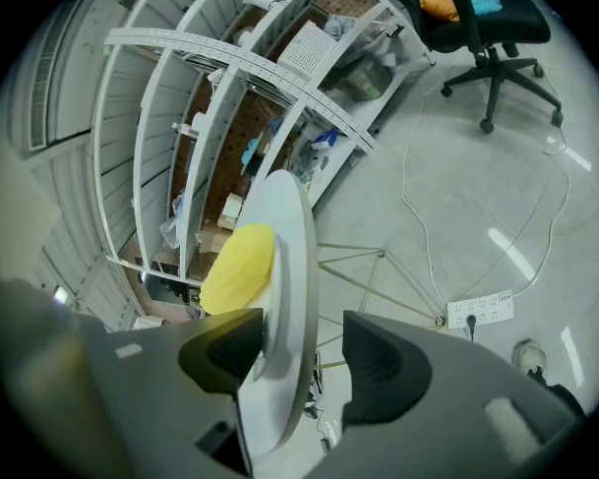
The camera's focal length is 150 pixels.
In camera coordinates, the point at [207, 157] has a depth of 956 mm.
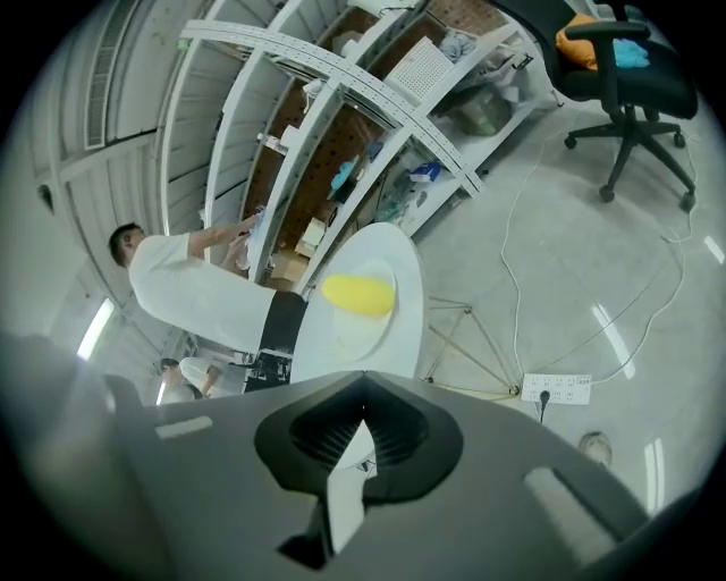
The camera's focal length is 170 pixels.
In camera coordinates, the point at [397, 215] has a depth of 1168 mm.
